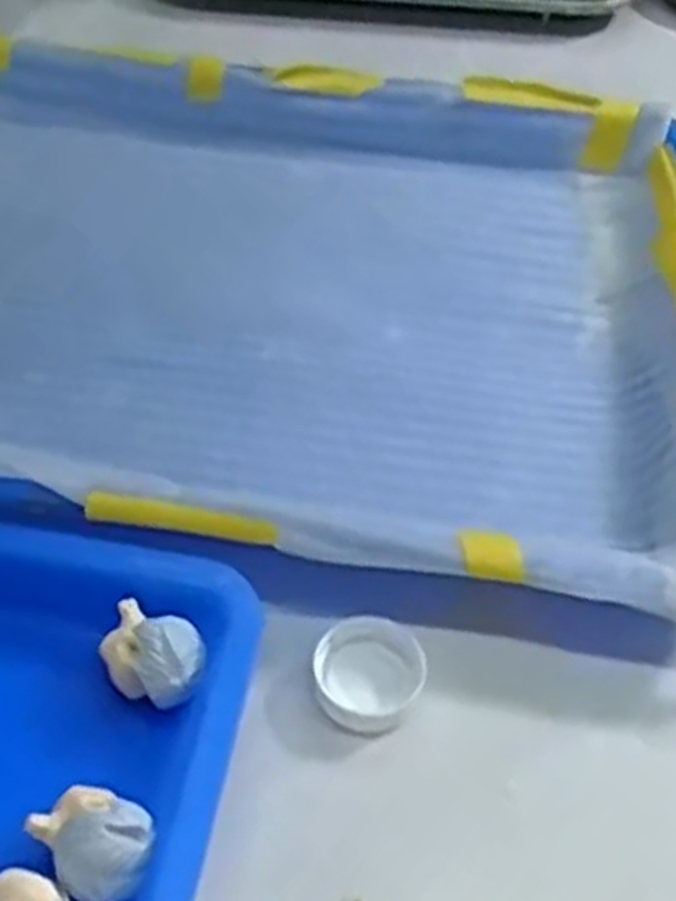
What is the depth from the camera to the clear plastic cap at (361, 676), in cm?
32.0
